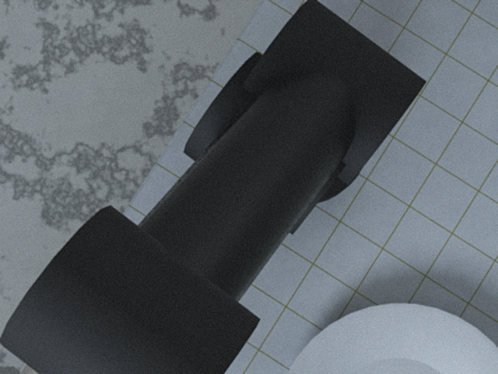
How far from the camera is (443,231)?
0.61 metres

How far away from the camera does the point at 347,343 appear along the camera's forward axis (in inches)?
23.12

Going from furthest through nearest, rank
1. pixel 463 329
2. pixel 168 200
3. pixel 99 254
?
1. pixel 463 329
2. pixel 168 200
3. pixel 99 254

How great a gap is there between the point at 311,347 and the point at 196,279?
0.29m

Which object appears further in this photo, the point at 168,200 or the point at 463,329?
the point at 463,329

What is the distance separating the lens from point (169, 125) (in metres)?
1.27

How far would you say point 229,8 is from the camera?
128.1 centimetres

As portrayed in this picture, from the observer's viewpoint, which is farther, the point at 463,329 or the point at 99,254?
the point at 463,329

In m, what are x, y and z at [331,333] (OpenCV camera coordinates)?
(0.047, 0.084, 0.582)

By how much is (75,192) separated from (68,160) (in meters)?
0.04

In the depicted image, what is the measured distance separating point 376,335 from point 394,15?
0.19 m

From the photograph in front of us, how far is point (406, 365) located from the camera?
0.60m

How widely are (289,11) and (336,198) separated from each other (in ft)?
0.38

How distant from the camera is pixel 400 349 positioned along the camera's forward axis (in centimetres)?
59.3

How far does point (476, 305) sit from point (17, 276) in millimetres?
776

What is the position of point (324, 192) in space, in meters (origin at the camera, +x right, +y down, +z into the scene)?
(0.030, 0.002, 0.401)

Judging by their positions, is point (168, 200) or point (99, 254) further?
point (168, 200)

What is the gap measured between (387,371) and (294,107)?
27.0cm

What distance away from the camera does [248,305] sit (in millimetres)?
602

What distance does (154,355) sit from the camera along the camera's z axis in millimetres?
281

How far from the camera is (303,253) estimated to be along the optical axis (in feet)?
1.98

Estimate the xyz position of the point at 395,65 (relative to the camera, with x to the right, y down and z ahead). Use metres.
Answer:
(0.058, -0.048, 0.404)

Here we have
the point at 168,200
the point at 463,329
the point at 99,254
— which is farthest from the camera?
the point at 463,329
